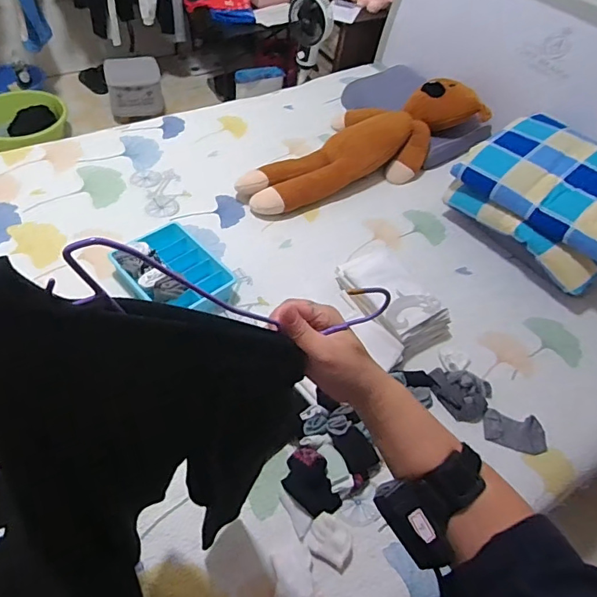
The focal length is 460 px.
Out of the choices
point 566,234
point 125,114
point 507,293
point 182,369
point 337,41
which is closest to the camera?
point 182,369

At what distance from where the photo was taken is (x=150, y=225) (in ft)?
4.694

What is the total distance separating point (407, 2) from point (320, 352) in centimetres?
210.7

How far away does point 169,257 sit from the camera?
1300 mm

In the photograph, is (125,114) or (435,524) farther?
(125,114)

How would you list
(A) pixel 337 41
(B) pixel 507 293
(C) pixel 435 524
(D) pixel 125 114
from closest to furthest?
(C) pixel 435 524, (B) pixel 507 293, (A) pixel 337 41, (D) pixel 125 114

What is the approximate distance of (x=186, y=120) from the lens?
1.804 m

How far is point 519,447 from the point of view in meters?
1.149

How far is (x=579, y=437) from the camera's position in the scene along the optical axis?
119.5cm

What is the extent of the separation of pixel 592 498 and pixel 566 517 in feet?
0.439

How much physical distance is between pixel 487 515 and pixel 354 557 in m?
0.646

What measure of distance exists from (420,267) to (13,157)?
143.4 centimetres

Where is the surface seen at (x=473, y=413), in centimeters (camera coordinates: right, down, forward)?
(42.3, 27.5, 116.7)

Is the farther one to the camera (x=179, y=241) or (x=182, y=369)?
(x=179, y=241)

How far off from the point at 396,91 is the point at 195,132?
31.30 inches

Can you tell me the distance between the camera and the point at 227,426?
3.139 feet

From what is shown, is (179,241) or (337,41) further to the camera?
(337,41)

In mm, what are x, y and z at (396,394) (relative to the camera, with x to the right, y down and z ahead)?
(88, 87, 432)

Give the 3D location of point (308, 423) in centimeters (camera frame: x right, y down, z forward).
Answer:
(1.9, 27.7, 104.5)

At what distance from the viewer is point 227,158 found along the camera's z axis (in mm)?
1659

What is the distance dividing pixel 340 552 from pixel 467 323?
699 mm

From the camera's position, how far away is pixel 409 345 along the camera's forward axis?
4.075ft

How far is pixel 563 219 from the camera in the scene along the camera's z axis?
1.290 m
